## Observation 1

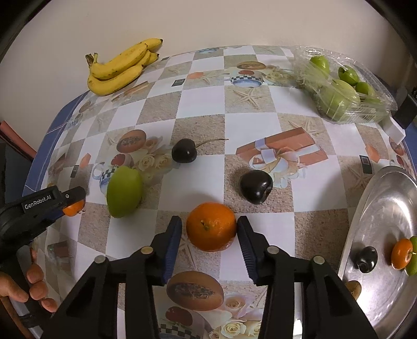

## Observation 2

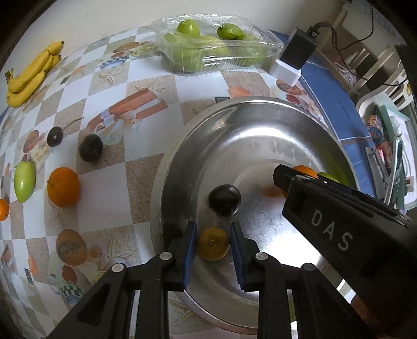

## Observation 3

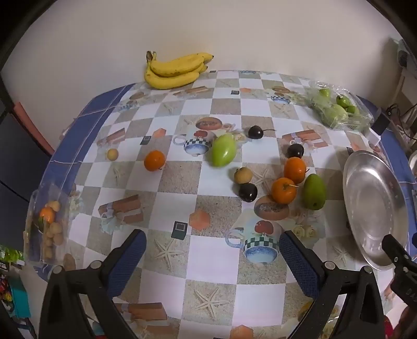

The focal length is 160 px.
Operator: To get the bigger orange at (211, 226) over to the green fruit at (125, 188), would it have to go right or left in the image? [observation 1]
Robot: left
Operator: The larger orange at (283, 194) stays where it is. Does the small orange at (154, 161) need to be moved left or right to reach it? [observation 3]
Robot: right
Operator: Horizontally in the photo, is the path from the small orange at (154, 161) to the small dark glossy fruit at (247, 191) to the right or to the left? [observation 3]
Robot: right
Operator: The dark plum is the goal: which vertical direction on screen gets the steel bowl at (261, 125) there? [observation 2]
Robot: down
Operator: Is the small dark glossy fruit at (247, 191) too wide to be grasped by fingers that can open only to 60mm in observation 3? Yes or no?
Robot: no
